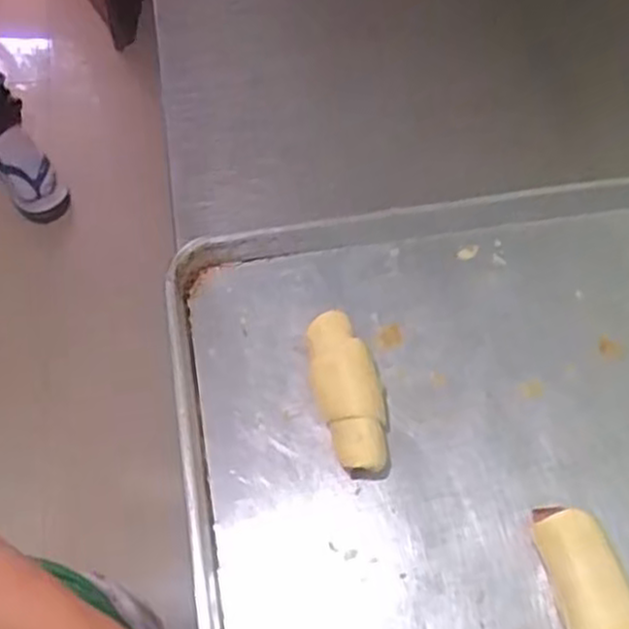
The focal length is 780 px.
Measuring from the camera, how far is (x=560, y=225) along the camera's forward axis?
59.6 cm

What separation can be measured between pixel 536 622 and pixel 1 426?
174.3 cm

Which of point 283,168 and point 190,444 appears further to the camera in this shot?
point 283,168

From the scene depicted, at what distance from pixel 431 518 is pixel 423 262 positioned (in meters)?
0.185

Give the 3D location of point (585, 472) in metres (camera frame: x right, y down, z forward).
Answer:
(0.171, 0.099, 0.519)

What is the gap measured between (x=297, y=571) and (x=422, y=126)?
1.461 ft

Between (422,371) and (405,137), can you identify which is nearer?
(422,371)

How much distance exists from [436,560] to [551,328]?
0.182 m

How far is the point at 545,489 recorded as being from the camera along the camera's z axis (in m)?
0.513

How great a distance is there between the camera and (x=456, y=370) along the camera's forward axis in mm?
546

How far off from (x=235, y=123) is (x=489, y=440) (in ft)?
1.038

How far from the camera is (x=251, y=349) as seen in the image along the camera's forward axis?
0.547 m

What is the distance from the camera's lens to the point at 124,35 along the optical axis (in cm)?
188.1

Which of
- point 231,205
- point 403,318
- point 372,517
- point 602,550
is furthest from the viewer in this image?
point 231,205

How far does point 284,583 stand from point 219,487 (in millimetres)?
70

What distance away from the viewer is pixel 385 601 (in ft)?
1.586

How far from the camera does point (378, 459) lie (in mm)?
484

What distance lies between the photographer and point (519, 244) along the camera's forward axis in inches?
23.40

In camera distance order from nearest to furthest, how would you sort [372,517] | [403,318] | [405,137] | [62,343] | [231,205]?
[372,517] < [403,318] < [231,205] < [405,137] < [62,343]

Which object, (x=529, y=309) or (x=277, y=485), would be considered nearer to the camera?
(x=277, y=485)

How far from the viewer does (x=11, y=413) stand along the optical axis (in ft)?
6.454

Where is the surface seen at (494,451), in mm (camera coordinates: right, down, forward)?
(115, 88, 521)

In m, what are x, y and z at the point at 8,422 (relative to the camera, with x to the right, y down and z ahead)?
(-0.787, 0.278, 1.958)
